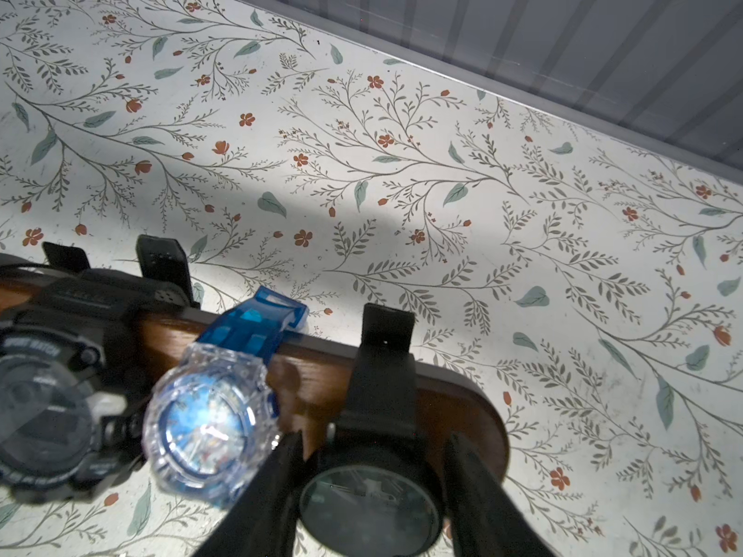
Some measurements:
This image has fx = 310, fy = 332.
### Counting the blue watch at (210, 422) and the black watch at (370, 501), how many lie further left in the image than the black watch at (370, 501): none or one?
one

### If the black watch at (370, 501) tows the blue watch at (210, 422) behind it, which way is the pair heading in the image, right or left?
right

